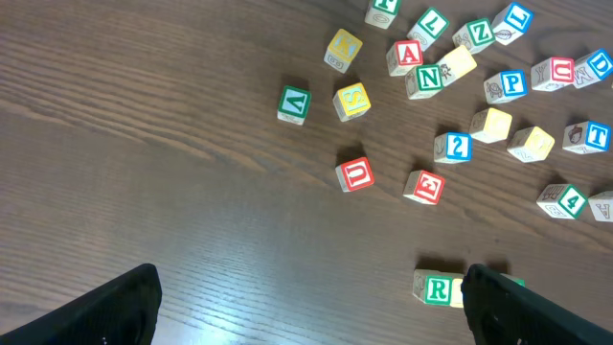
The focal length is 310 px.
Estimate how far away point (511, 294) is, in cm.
7.4
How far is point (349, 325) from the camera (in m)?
0.348
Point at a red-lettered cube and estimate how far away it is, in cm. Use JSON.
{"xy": [354, 172], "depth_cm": 33.2}
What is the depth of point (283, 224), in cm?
35.0
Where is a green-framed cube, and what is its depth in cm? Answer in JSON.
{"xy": [294, 103], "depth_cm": 33.1}
